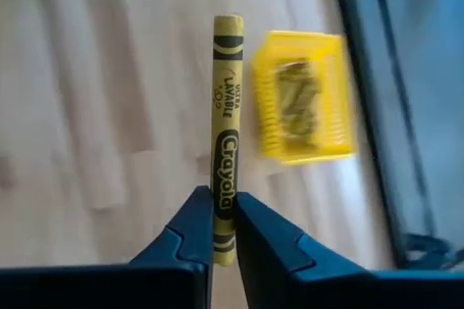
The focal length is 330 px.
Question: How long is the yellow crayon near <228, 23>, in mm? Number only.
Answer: 74

